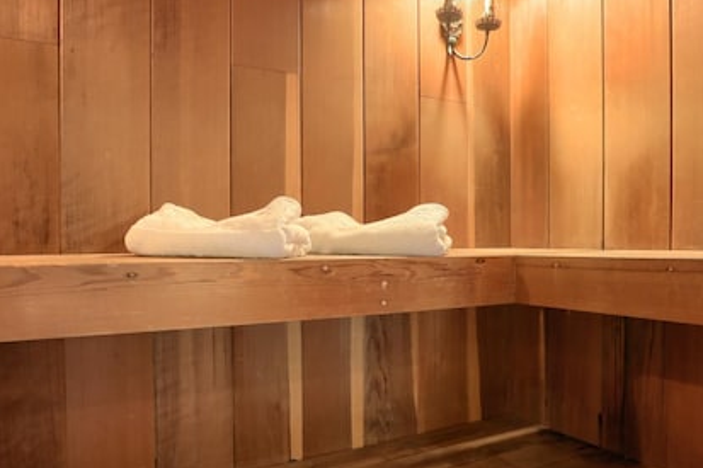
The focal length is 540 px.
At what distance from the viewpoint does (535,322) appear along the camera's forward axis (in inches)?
60.2

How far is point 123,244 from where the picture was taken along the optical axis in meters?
1.08

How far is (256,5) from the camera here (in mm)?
1207

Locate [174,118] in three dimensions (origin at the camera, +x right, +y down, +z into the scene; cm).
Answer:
(-37, -24, 113)

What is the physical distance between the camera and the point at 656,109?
4.06 ft

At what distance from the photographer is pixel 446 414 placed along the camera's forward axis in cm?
147

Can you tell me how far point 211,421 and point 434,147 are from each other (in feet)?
2.88

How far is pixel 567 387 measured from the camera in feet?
4.75

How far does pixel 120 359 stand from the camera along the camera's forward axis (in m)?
1.08

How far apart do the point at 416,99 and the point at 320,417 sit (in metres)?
0.84

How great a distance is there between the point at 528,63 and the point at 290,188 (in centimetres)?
79

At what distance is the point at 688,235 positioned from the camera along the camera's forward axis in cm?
117

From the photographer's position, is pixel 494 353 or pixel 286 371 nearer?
pixel 286 371

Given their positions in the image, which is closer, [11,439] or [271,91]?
[11,439]

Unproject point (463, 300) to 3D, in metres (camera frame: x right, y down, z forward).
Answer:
(0.21, 0.12, 1.02)

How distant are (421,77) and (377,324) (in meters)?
0.66

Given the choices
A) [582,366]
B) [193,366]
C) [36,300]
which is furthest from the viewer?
[582,366]

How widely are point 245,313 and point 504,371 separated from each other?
1.02 m

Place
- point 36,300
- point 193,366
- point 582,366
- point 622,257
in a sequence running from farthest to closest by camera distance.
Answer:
1. point 582,366
2. point 193,366
3. point 622,257
4. point 36,300

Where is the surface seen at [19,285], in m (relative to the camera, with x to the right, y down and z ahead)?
(-0.41, 0.06, 0.65)

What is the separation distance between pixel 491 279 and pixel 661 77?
24.7 inches

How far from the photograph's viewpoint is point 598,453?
4.36 ft
